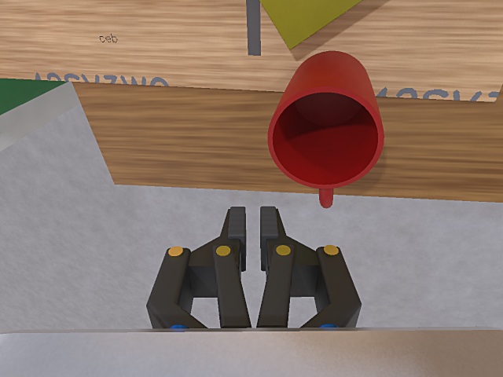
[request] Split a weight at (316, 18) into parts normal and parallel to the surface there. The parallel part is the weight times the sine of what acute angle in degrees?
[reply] 0
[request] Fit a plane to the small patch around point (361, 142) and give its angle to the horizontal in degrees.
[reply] 89
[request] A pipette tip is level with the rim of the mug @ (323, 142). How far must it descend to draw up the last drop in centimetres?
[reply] 8.7
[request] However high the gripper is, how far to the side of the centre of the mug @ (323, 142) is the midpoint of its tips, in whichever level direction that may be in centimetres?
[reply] 2.6
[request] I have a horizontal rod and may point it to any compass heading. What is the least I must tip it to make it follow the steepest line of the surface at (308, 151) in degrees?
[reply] 88
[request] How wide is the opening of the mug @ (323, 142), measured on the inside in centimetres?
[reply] 6.4
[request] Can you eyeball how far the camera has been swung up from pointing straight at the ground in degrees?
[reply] 38
